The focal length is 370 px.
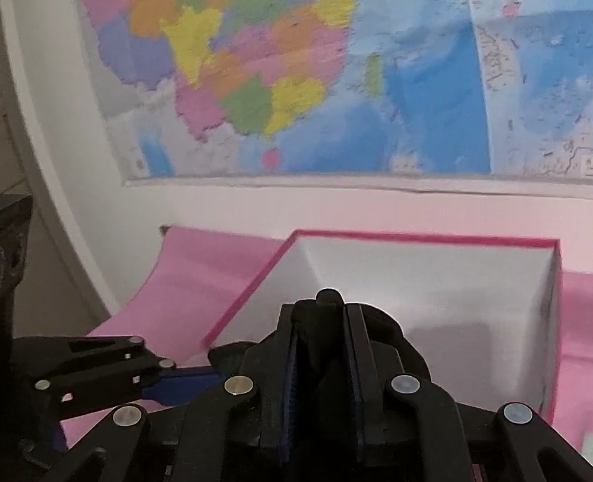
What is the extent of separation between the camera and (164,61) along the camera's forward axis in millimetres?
498

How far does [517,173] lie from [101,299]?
1.621 meters

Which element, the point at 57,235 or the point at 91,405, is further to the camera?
the point at 57,235

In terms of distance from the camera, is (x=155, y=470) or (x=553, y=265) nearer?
(x=155, y=470)

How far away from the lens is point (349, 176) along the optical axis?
0.406 m

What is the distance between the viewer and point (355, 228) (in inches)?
17.40

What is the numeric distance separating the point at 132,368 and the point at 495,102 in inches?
12.85

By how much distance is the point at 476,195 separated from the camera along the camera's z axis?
1.064ft

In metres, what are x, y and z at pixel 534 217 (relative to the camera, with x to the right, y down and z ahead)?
(0.225, -0.019, 0.295)

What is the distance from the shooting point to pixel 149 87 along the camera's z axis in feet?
1.818

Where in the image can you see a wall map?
(350,10)

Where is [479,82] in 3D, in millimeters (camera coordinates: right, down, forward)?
(156, -136, 266)

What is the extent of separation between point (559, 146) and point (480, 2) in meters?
0.141

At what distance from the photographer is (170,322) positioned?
514 millimetres

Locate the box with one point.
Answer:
[439,278]

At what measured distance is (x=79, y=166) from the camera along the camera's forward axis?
3.219 feet

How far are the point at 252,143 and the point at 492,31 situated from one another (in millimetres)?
326

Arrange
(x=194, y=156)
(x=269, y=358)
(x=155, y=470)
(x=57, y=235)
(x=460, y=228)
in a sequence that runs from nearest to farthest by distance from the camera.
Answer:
1. (x=155, y=470)
2. (x=269, y=358)
3. (x=460, y=228)
4. (x=194, y=156)
5. (x=57, y=235)

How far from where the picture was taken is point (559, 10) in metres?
0.188
